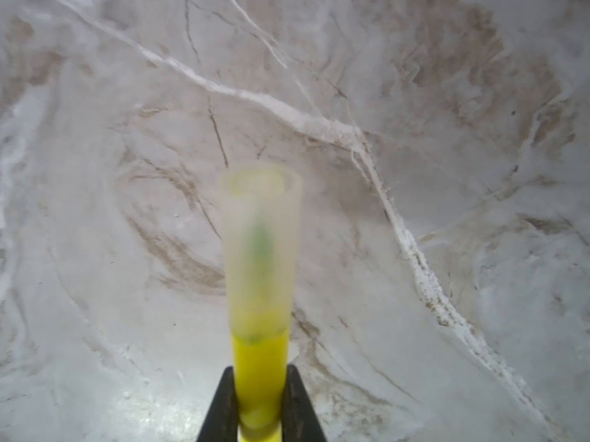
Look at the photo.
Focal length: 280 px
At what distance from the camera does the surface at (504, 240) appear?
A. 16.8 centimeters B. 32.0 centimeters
A.

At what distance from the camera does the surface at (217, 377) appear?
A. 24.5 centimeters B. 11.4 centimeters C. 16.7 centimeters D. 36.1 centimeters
C.

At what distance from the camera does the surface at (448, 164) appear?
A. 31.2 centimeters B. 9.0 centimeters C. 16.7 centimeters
C.

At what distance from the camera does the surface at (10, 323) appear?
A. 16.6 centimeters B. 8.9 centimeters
A.

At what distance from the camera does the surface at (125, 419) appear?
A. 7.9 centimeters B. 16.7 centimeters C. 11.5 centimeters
B.

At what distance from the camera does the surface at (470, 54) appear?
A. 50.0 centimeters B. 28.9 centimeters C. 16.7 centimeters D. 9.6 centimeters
C.

